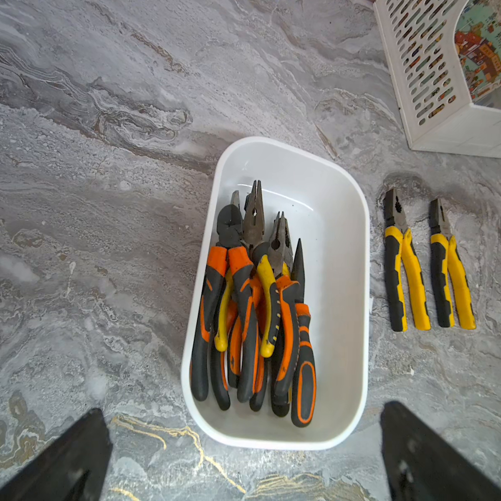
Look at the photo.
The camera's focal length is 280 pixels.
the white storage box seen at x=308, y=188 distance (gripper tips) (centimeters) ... 25.9
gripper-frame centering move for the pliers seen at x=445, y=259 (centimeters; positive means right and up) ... (27.1, -8.7)
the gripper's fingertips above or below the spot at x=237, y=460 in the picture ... above
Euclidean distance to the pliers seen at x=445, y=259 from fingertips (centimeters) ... 39.6
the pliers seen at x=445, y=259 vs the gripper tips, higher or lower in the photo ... higher
